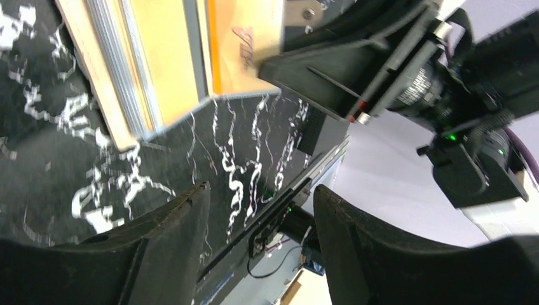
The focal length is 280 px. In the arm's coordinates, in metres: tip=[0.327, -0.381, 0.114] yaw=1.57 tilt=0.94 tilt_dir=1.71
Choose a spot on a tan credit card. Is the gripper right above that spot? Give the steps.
Tan credit card: pixel (246, 27)
Going straight down, the gripper lands at: (155, 126)
Offset right in the picture ≈ 0.088 m
Offset up in the picture ≈ 0.044 m
Picture right, in the arm's axes = (cos(yaw), sin(yaw)) = (cos(1.57), sin(1.57)) = (0.001, 1.000)
Picture up, in the arm's axes = (-sin(yaw), cos(yaw)) = (-1.000, 0.001)
Move = offset right × picture right + offset up × picture up = 0.088 × (0.001, 1.000) + 0.044 × (-1.000, 0.001) = (-0.044, 0.088) m
Goal = tip + move = (0.327, -0.381) + (-0.044, 0.088) = (0.283, -0.293) m
Length of the move = √((-0.044)² + 0.088²) = 0.098 m
Lined up (within 0.02 m)? 0.098 ≥ 0.02, so no
